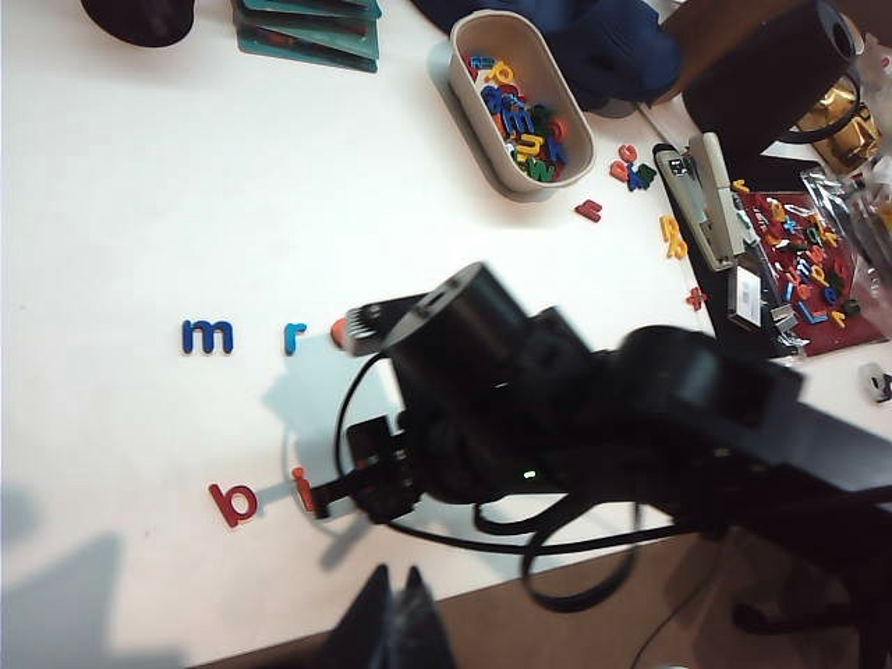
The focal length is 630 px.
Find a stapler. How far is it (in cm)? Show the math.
Pixel: (694, 177)
Edge pixels: (688, 155), (720, 269)
Size in pixels = sqrt((720 - 688)**2 + (269 - 155)**2) = 118 px
Physical size ~ 14.5 cm
Distance from the camera = focal length * physical size / size in pixels = 630 * 14.5 / 118 = 77.4 cm
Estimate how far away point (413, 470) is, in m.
0.363
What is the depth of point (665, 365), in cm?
23.8
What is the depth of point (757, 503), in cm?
21.2
